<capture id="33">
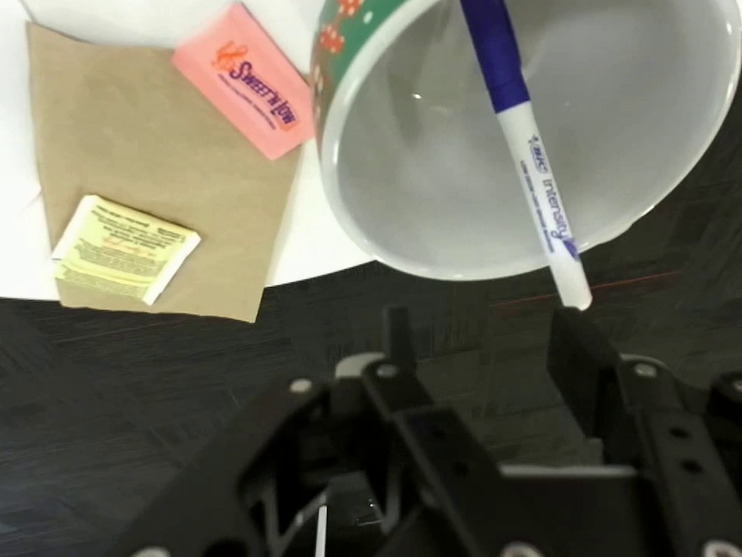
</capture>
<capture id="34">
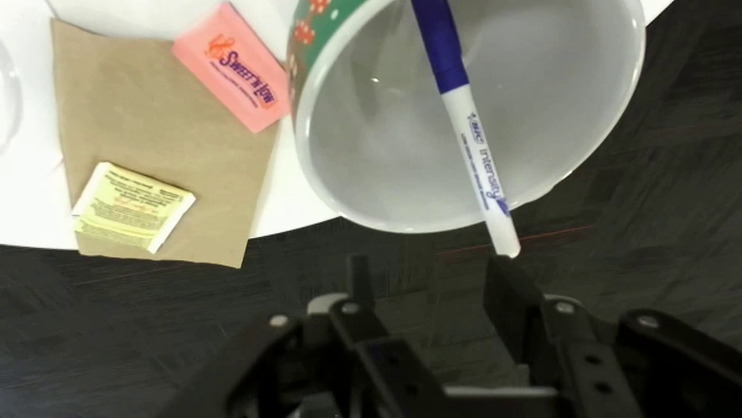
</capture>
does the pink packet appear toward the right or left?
left

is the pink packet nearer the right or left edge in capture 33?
left

